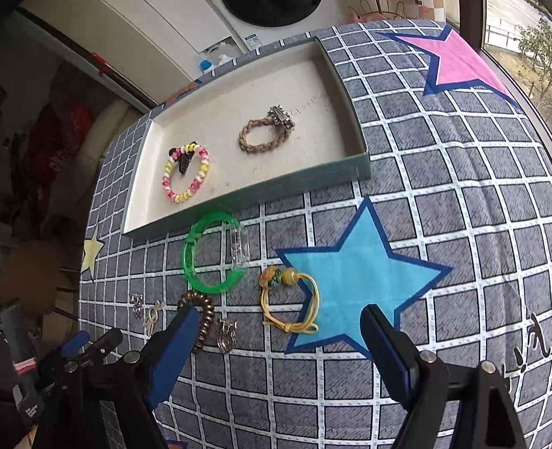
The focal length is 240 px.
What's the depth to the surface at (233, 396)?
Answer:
That's 172 millimetres.
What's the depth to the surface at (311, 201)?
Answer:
That's 202 millimetres.
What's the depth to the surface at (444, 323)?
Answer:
That's 127 millimetres.
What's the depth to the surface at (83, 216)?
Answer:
That's 1234 millimetres.
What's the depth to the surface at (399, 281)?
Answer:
That's 152 millimetres.
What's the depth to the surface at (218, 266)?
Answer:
That's 221 millimetres.
